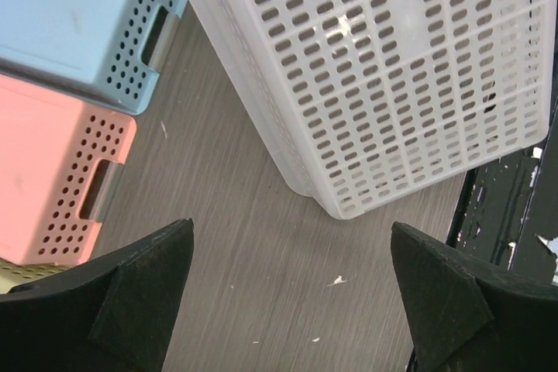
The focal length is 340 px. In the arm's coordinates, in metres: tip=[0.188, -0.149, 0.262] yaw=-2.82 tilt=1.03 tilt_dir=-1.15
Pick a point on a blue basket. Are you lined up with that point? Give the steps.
Blue basket: pixel (85, 46)
Going straight down, the gripper lands at: (329, 235)
Error right in the image ≈ -0.263 m
Error up in the image ≈ 0.208 m
Image right, in the arm's axes = (cos(yaw), sin(yaw)) = (cos(-2.82), sin(-2.82)) = (-0.949, -0.316)
Image up, in the arm's axes = (-sin(yaw), cos(yaw)) = (0.316, -0.949)
Move = error right · image right + error up · image up = -0.263 · (-0.949, -0.316) + 0.208 · (0.316, -0.949) = (0.315, -0.114) m
Target = tip + move = (0.188, -0.149) + (0.315, -0.114) = (0.503, -0.263) m
Length of the move = √(0.315² + (-0.114)²) = 0.335 m
Lined up (within 0.02 m)? 0.335 ≥ 0.02, so no
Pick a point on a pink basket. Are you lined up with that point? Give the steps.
Pink basket: pixel (51, 142)
Going straight down, the gripper lands at: (329, 235)
Error right in the image ≈ -0.297 m
Error up in the image ≈ 0.099 m
Image right, in the arm's axes = (cos(yaw), sin(yaw)) = (cos(-2.82), sin(-2.82)) = (-0.949, -0.316)
Image up, in the arm's axes = (-sin(yaw), cos(yaw)) = (0.316, -0.949)
Move = error right · image right + error up · image up = -0.297 · (-0.949, -0.316) + 0.099 · (0.316, -0.949) = (0.313, 0.000) m
Target = tip + move = (0.188, -0.149) + (0.313, 0.000) = (0.501, -0.149) m
Length of the move = √(0.313² + 0.000²) = 0.313 m
Lined up (within 0.02 m)? 0.313 ≥ 0.02, so no
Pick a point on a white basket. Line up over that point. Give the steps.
White basket: pixel (394, 88)
Going straight down, the gripper lands at: (329, 235)
Error right in the image ≈ 0.058 m
Error up in the image ≈ 0.099 m
Image right, in the arm's axes = (cos(yaw), sin(yaw)) = (cos(-2.82), sin(-2.82)) = (-0.949, -0.316)
Image up, in the arm's axes = (-sin(yaw), cos(yaw)) = (0.316, -0.949)
Move = error right · image right + error up · image up = 0.058 · (-0.949, -0.316) + 0.099 · (0.316, -0.949) = (-0.024, -0.112) m
Target = tip + move = (0.188, -0.149) + (-0.024, -0.112) = (0.164, -0.261) m
Length of the move = √((-0.024)² + (-0.112)²) = 0.115 m
Already lined up (within 0.02 m)? 0.115 ≥ 0.02, so no
